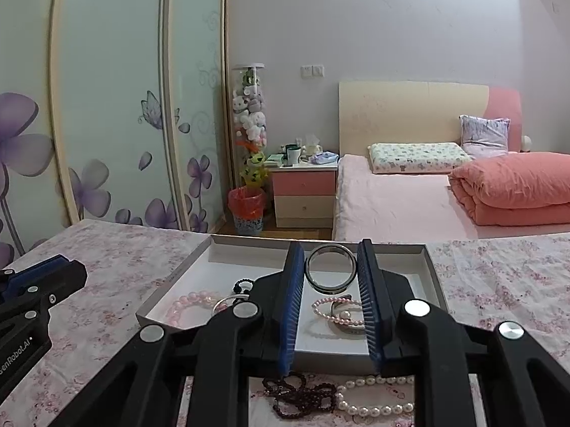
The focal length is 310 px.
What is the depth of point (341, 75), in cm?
227.6
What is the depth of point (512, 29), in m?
2.080
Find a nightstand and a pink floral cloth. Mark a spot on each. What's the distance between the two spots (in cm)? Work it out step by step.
Nightstand: pixel (305, 189), depth ~ 212.9 cm
Pink floral cloth: pixel (534, 282), depth ~ 35.1 cm
Gap across the image ~ 46.8 cm
Depth gap = 212.9 - 35.1 = 177.8 cm
Distance = sqrt(gap across the image**2 + depth gap**2) = sqrt(46.8**2 + 177.8**2) = 183.9 cm
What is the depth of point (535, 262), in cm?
39.7
